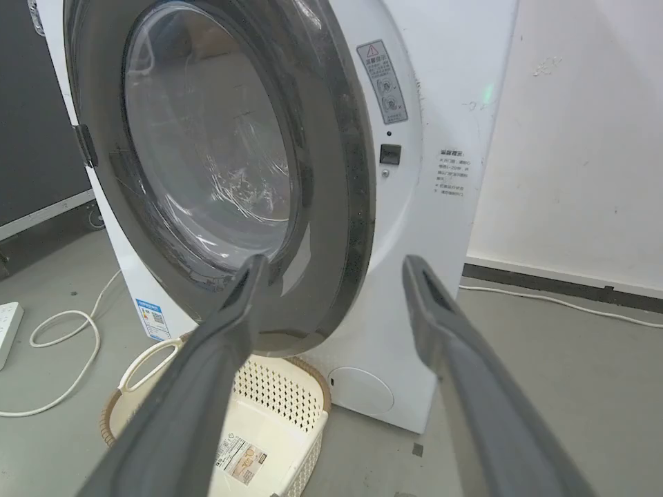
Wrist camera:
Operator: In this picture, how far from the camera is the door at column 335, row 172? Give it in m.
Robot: 0.246 meters, roughly.
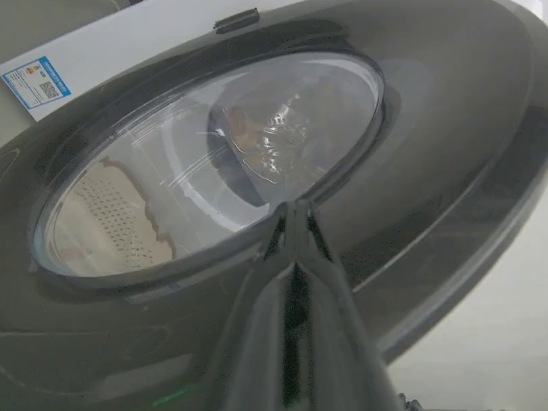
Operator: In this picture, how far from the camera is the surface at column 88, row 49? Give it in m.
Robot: 0.530 meters, roughly.
